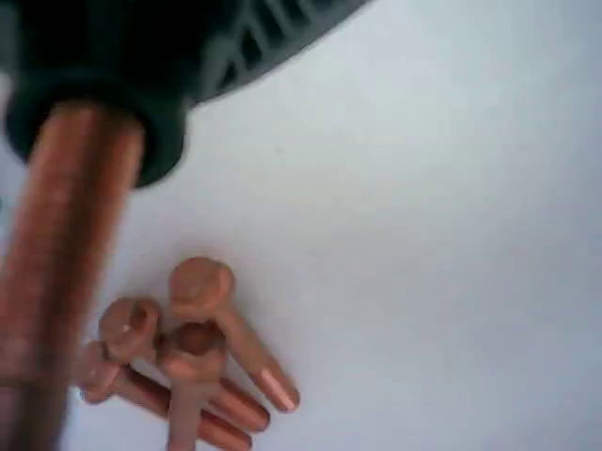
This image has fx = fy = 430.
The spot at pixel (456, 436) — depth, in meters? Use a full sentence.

In this image, the depth of the spot at pixel (456, 436) is roughly 0.193 m.

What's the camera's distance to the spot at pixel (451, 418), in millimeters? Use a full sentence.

In this image, the depth of the spot at pixel (451, 418) is roughly 196 mm.

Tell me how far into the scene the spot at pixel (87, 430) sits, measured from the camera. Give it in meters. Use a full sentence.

From the viewpoint of this photo, the spot at pixel (87, 430) is 0.212 m away.

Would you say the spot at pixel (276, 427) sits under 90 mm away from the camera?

No.

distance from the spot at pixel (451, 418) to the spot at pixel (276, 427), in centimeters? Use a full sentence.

The 3D distance between the spot at pixel (451, 418) and the spot at pixel (276, 427) comes to 8.1 cm.

